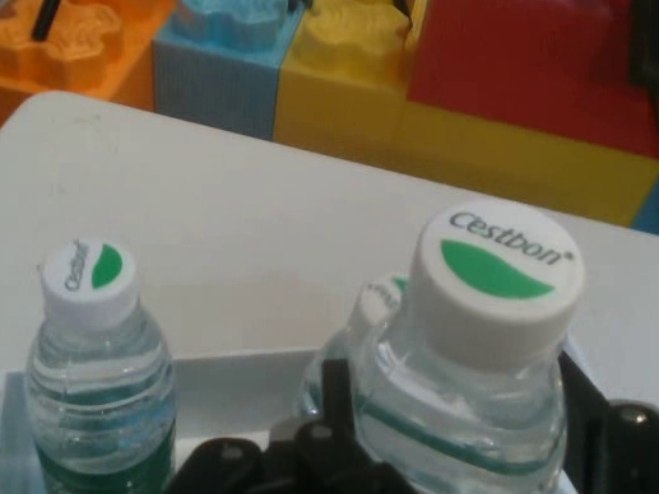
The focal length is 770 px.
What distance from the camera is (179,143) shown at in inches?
24.22

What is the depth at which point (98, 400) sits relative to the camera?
28.6 centimetres

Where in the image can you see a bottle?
[476,368]

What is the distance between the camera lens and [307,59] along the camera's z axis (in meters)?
0.91

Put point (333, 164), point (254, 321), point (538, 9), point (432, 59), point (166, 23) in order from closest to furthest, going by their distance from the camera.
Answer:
point (254, 321) < point (333, 164) < point (538, 9) < point (432, 59) < point (166, 23)

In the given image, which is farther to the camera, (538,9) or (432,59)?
(432,59)

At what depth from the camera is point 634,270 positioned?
592 millimetres

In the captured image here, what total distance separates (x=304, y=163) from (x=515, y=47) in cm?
31.8

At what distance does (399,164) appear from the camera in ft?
3.11

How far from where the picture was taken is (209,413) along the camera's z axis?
0.42 m

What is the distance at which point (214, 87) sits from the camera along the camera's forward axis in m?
0.93

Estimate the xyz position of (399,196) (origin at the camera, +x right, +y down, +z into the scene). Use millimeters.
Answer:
(55, -40, 611)

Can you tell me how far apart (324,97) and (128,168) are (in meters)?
0.37

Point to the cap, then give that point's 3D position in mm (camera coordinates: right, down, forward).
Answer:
(380, 299), at (18, 19, 276)

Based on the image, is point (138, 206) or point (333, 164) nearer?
point (138, 206)

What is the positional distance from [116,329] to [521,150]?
0.71 meters

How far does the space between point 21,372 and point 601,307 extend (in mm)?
393

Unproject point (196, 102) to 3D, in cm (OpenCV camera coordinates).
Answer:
(-16.3, -17.9, 95.1)

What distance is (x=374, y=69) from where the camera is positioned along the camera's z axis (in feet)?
2.96
